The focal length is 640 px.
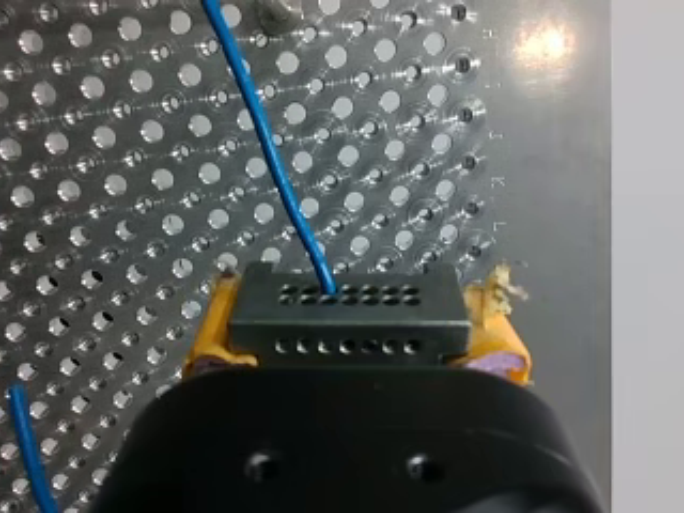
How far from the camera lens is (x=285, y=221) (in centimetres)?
28.3

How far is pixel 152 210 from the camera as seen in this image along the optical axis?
28.0cm

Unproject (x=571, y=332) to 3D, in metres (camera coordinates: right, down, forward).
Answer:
(0.108, 0.036, 0.302)

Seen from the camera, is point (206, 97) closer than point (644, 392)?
Yes

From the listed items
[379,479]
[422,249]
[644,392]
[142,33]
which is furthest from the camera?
[644,392]

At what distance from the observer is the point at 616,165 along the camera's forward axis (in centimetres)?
28.3

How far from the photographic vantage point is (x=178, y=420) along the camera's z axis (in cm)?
7.9

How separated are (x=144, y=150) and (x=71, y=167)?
3.2 centimetres

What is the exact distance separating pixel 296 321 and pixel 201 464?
0.049 meters

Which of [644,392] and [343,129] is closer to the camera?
[343,129]

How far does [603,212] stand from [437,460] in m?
0.242

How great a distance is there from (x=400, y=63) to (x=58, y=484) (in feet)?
0.846

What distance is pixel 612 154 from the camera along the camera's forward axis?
28.1 centimetres

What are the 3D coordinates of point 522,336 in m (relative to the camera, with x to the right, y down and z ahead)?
(0.085, 0.038, 0.302)

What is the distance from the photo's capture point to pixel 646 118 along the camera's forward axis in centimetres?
27.8

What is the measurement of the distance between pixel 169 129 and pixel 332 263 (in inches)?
3.56

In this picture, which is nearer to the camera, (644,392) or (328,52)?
(328,52)

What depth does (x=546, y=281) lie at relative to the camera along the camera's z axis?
0.294 metres

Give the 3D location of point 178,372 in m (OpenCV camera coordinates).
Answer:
(-0.077, 0.055, 0.303)

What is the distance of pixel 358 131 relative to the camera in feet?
0.894

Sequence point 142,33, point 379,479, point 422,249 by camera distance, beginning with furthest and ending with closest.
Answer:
point 422,249
point 142,33
point 379,479

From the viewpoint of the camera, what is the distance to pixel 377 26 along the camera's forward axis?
26.1 centimetres

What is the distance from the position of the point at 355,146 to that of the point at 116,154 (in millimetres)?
102
